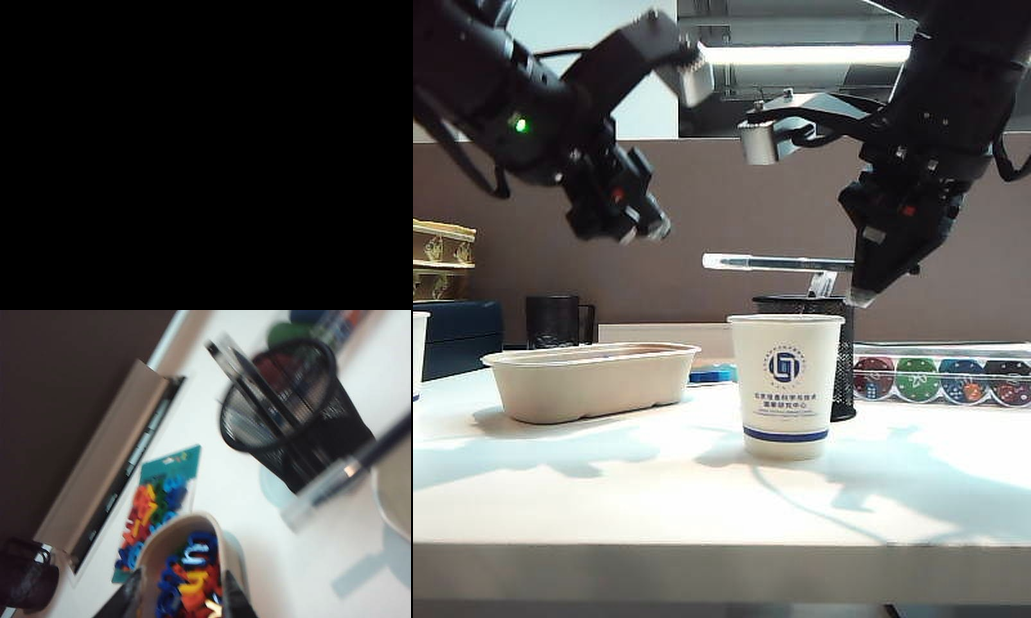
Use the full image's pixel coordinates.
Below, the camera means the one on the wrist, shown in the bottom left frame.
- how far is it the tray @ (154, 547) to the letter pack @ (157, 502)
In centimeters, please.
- 9.2 cm
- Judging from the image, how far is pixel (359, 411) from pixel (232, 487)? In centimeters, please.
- 14.3 cm
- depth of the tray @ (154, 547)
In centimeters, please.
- 29.8 cm
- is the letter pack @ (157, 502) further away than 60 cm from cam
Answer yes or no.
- No
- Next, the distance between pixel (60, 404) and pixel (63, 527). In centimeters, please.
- 21.7 cm
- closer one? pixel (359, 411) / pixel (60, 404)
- Pixel (359, 411)
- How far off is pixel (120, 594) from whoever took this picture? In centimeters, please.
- 8.1 cm
